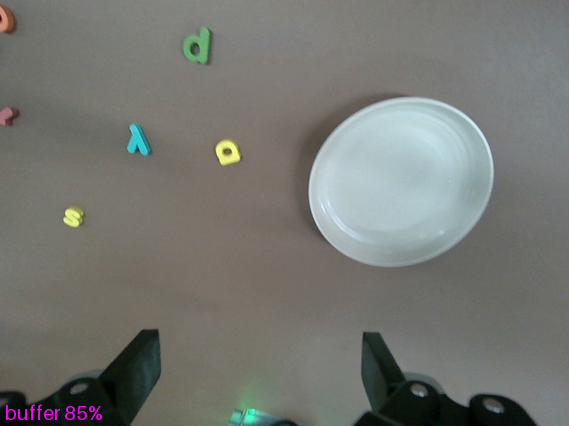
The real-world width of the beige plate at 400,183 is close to 19.8 centimeters.
